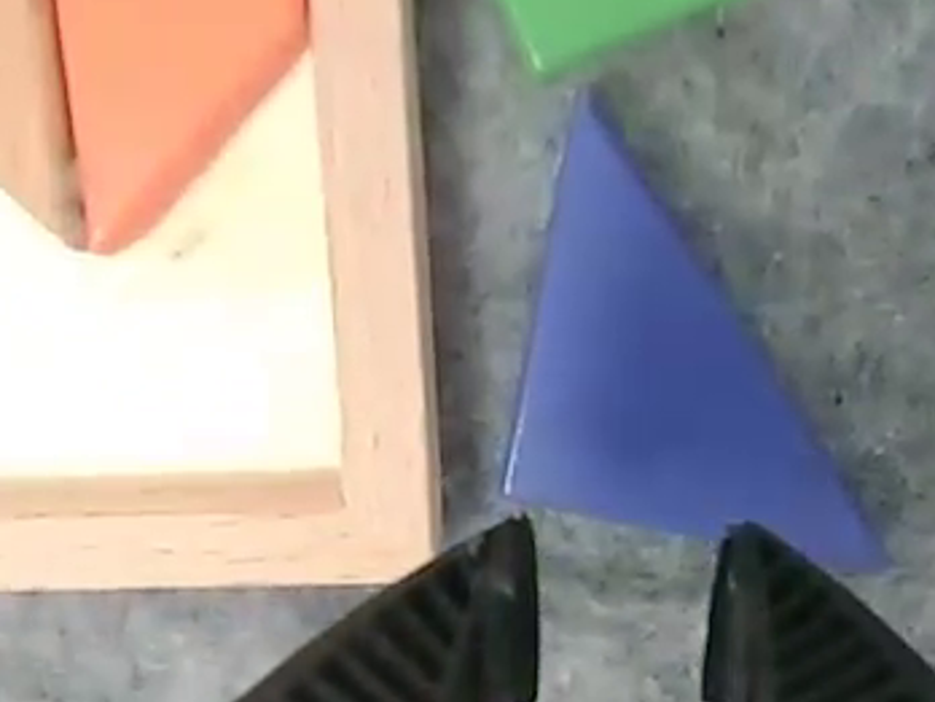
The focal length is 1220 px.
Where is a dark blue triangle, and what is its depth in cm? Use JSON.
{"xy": [656, 415], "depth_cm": 14.5}
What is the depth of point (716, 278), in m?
0.144
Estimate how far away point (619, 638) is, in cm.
15.7
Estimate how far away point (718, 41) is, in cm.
13.8
